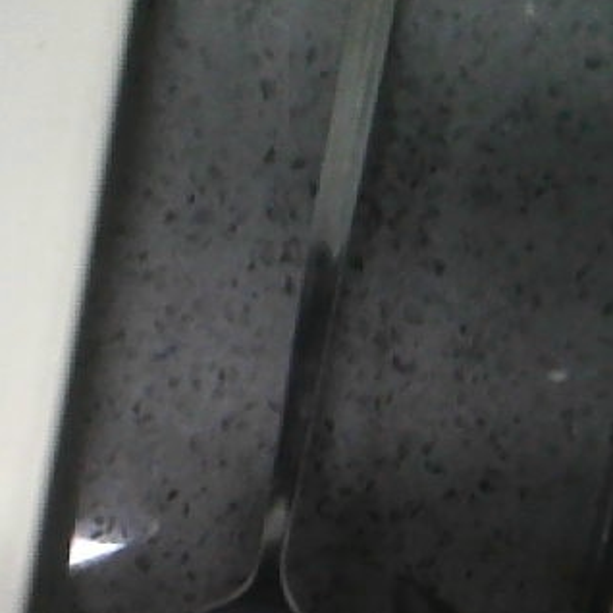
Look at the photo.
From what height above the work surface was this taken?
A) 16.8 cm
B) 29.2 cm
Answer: A
